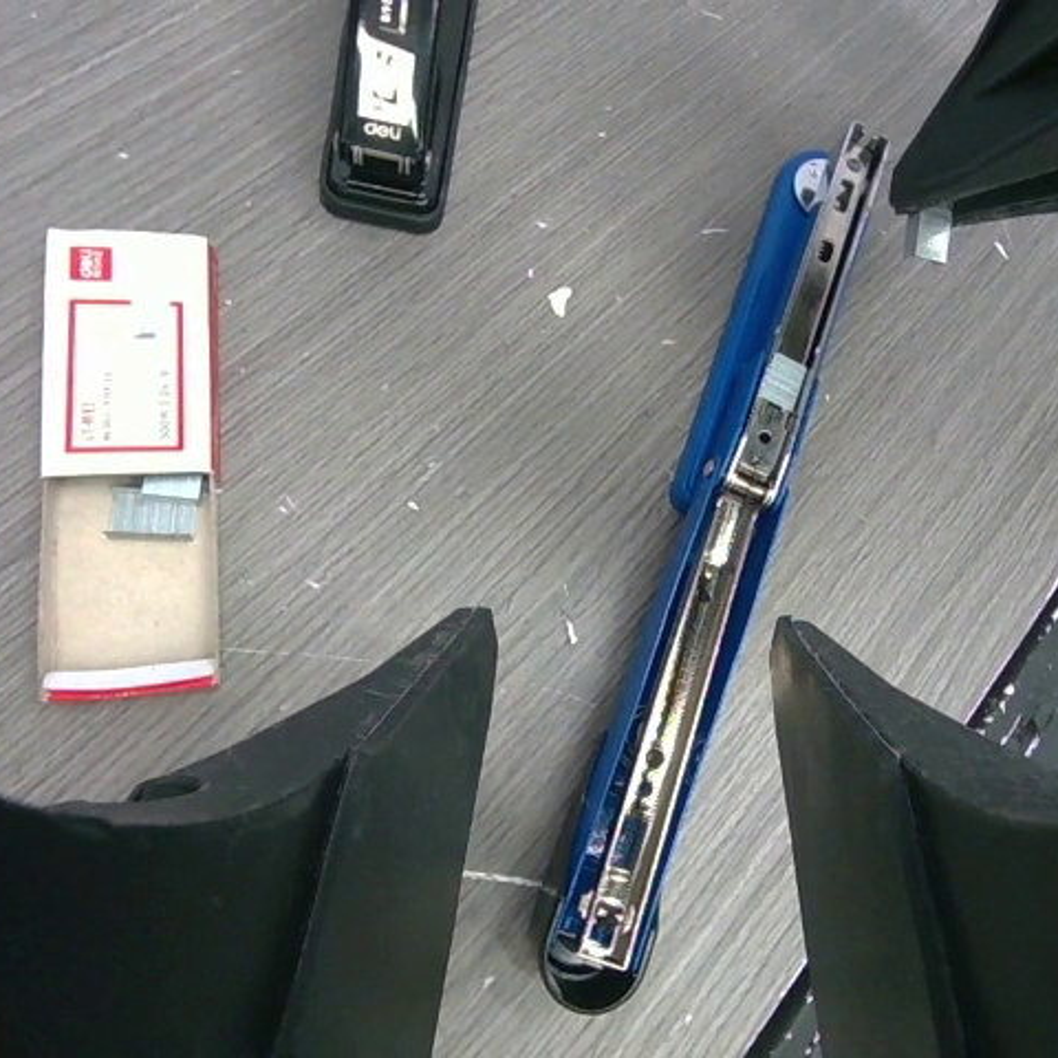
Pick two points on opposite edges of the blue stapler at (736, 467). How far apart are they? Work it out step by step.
Actual size ≈ 27.2 cm
Edges: (574, 1007), (831, 155)
Size in the image = √((831 - 574)² + (1007 - 155)²) = 890 px
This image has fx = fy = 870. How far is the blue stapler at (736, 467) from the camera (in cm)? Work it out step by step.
Depth = focal length · actual size / size in the image = 870 · 27.2 / 890 = 26.6 cm
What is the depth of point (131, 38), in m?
0.255
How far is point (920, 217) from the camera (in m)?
0.251
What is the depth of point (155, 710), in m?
0.213
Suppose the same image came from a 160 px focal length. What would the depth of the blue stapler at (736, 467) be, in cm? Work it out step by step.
Depth = focal length · actual size / size in the image = 160 · 27.2 / 890 = 4.9 cm
